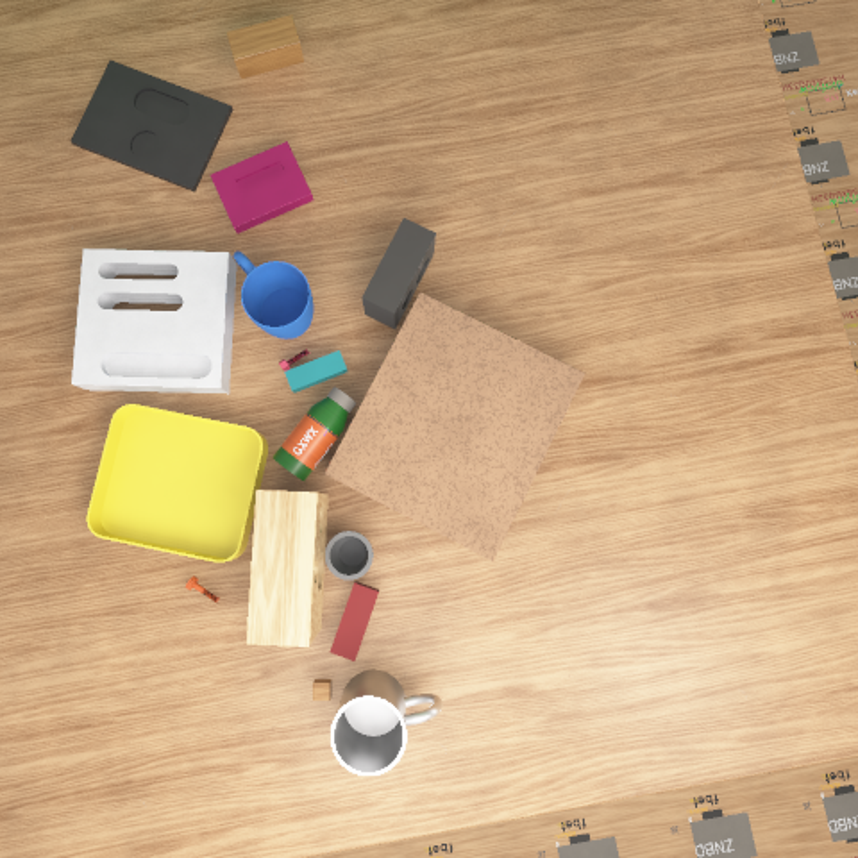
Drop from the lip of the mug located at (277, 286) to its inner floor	6.3 cm
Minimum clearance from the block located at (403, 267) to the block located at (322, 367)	5.1 cm
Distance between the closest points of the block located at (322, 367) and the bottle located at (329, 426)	1.5 cm
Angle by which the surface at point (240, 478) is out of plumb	90 deg
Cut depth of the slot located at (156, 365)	1.0 cm
